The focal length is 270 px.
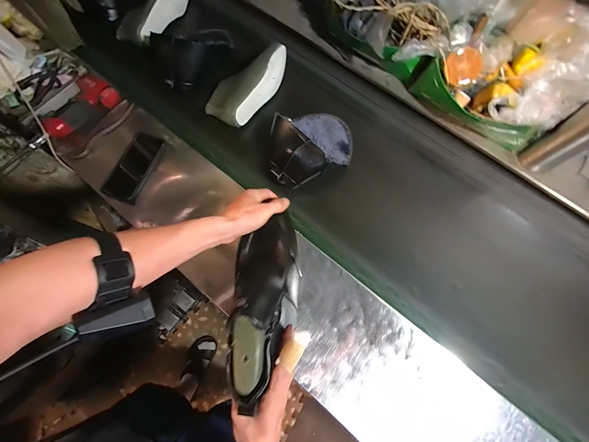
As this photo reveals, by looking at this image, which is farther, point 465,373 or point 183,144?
point 183,144

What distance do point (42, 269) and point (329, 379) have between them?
471 millimetres

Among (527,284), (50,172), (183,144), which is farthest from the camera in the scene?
(50,172)

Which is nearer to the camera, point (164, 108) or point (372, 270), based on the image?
point (372, 270)

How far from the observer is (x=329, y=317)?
53.8 centimetres

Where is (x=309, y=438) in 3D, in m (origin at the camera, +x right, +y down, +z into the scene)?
(0.063, 0.905, 1.112)

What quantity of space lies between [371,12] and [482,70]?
0.294 meters

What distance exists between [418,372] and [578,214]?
1.820 ft

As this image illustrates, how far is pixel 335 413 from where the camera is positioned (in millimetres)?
483

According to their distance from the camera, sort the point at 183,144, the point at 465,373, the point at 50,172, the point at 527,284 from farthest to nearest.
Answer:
the point at 50,172
the point at 527,284
the point at 183,144
the point at 465,373

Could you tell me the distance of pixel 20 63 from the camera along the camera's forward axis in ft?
2.713

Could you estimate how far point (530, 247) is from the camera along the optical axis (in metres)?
0.718

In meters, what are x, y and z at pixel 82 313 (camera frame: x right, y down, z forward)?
(-0.209, 0.091, 0.263)

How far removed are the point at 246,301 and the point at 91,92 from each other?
0.706 meters

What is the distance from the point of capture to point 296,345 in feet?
1.216

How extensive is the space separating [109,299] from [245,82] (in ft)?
1.916

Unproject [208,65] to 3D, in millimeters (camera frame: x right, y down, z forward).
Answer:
(-228, -412, 708)

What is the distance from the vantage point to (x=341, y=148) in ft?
2.200

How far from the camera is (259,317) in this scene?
38.0 cm

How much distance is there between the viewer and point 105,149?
68.7 centimetres

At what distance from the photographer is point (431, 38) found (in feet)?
2.063

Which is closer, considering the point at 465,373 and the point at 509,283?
the point at 465,373

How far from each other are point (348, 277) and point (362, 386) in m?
0.204
